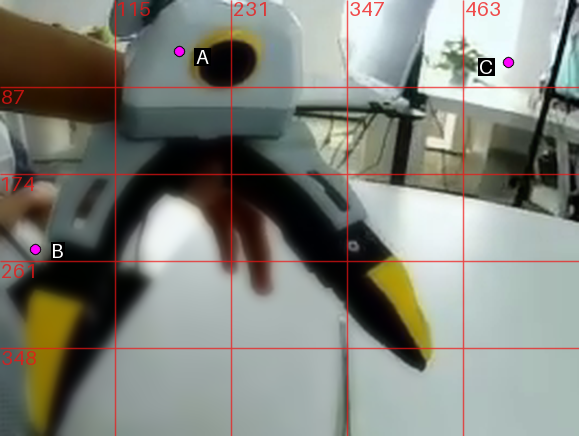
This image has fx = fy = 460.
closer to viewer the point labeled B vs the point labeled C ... point labeled B
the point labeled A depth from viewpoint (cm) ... 16.7
